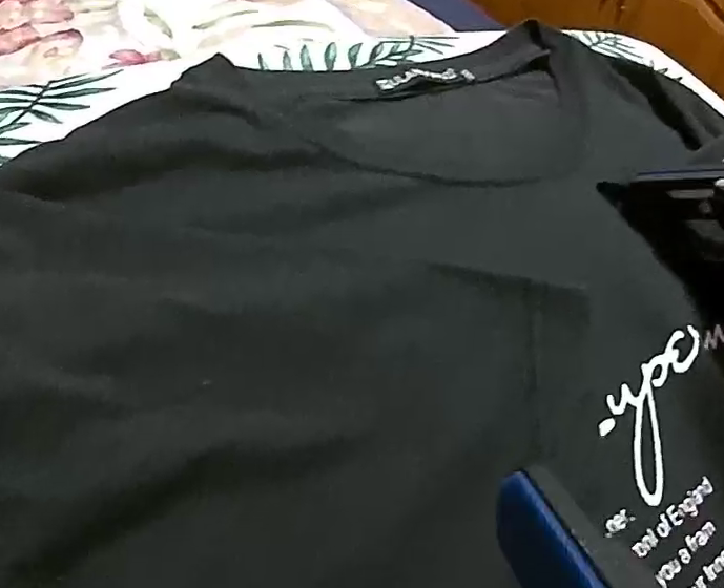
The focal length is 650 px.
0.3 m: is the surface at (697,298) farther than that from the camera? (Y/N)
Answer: N.
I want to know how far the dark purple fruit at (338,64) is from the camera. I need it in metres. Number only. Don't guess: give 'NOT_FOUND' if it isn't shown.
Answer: NOT_FOUND
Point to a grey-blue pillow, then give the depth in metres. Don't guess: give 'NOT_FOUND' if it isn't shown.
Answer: NOT_FOUND
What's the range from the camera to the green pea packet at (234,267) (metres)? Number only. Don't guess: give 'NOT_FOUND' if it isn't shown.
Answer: NOT_FOUND
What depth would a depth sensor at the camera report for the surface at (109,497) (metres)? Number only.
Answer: 0.136
